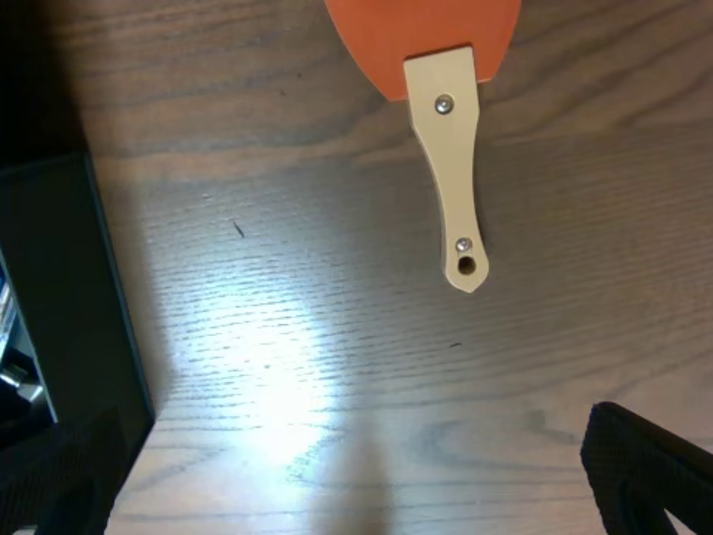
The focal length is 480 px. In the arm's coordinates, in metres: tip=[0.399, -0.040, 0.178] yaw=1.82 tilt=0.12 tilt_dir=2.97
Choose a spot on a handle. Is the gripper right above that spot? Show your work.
Handle: at (438, 73)
Going straight down, the gripper lands at: (337, 220)
Offset right in the picture ≈ 0.049 m
Offset up in the picture ≈ 0.078 m
Picture right, in the arm's axes = (cos(yaw), sin(yaw)) = (cos(1.82), sin(1.82)) = (-0.247, 0.969)
Picture up, in the arm's axes = (-sin(yaw), cos(yaw)) = (-0.969, -0.247)
Move = offset right × picture right + offset up × picture up = 0.049 × (-0.247, 0.969) + 0.078 × (-0.969, -0.247) = (-0.088, 0.028) m
New position = tip + move = (0.399, -0.040) + (-0.088, 0.028) = (0.311, -0.012) m
Distance to move = √((-0.088)² + 0.028²) = 0.092 m
Lined up (within 0.02 m)? 0.092 ≥ 0.02, so no
